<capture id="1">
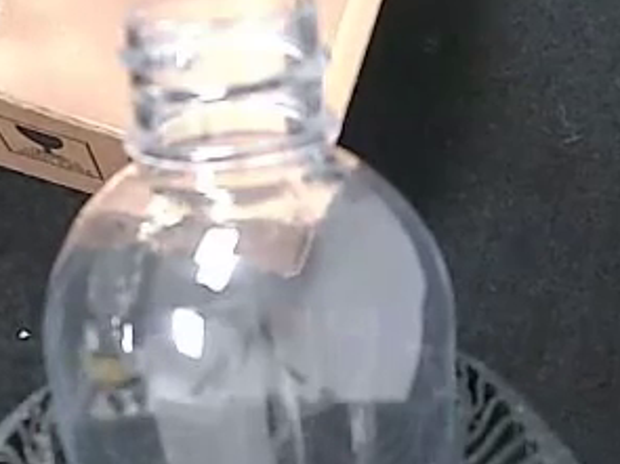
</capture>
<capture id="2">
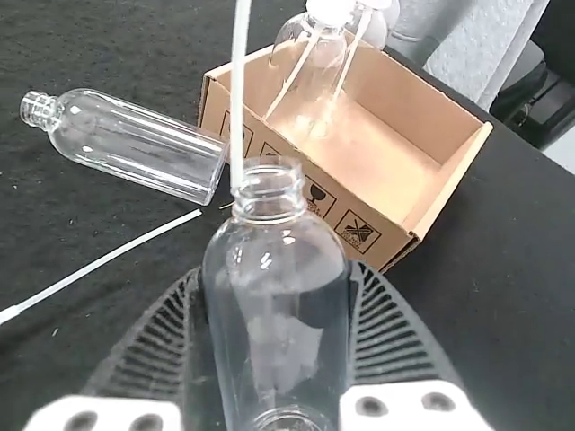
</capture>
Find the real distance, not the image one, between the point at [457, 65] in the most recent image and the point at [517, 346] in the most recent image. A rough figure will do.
about 48 centimetres
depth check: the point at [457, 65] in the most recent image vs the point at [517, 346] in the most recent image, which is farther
the point at [457, 65] in the most recent image
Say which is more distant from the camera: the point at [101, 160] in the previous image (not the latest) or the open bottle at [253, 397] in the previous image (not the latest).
the point at [101, 160] in the previous image (not the latest)
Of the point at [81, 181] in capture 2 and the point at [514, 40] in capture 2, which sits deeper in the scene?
the point at [514, 40] in capture 2
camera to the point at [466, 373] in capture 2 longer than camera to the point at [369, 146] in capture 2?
no
